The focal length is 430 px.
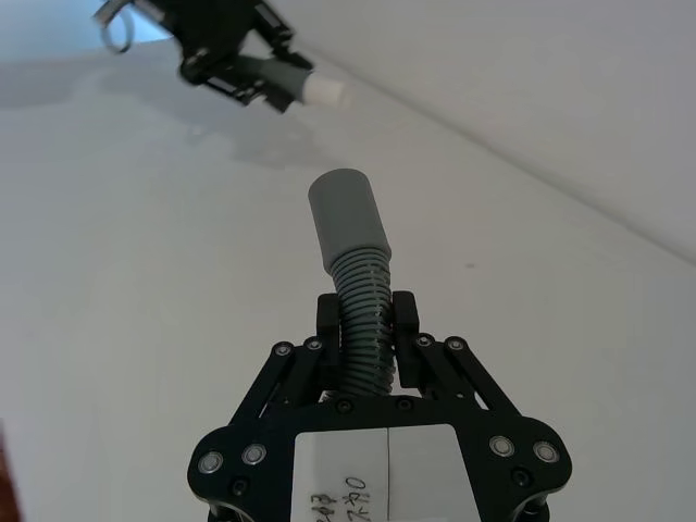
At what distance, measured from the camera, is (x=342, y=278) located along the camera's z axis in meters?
0.168

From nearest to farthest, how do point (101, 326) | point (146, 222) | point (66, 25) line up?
point (101, 326) < point (146, 222) < point (66, 25)

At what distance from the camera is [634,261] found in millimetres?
345

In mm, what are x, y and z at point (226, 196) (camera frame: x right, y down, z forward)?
(-116, -61, 402)

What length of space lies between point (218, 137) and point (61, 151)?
0.164 metres

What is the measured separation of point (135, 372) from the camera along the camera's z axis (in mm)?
279

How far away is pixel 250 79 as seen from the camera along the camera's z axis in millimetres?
306

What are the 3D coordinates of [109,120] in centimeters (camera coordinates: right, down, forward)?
(-28.2, -16.5, 49.6)

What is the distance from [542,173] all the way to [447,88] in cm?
14.0

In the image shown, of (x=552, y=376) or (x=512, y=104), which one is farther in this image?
(x=512, y=104)

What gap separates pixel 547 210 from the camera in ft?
1.275

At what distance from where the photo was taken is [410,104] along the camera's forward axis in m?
0.521

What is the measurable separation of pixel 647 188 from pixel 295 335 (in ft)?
1.029

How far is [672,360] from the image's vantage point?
0.936 ft

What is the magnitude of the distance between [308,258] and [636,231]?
286mm

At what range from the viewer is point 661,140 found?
333mm

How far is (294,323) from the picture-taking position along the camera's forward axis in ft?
1.005

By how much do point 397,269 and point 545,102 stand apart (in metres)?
0.213

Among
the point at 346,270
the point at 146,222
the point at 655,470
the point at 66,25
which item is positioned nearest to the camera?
the point at 346,270

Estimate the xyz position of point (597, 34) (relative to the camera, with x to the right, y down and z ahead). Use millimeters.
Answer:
(192, -176, 327)

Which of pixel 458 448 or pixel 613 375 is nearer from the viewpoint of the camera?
pixel 458 448

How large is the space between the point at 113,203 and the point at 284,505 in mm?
379

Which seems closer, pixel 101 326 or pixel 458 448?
pixel 458 448
